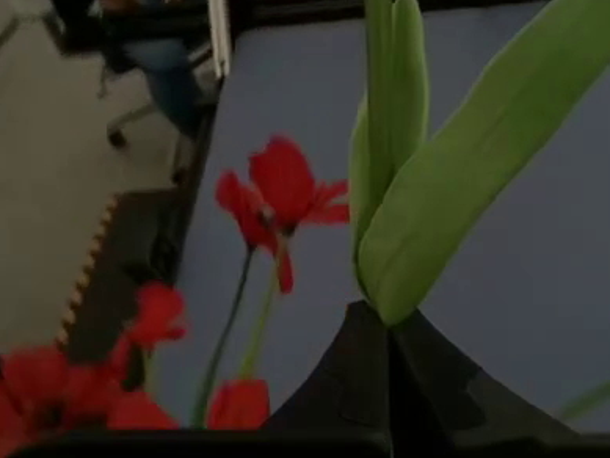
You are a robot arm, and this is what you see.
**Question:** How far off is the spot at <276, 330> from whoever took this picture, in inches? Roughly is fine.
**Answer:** I'd say 17 inches.

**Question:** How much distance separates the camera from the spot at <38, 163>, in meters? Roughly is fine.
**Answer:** 2.03 meters.

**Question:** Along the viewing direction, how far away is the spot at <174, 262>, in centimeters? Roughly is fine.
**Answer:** Roughly 50 centimeters from the viewpoint.

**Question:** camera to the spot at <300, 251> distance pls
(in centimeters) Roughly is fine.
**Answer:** Depth: 48 centimeters.

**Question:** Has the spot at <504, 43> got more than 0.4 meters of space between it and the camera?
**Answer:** yes

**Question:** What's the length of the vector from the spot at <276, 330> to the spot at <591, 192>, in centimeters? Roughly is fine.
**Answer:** ~32 centimeters

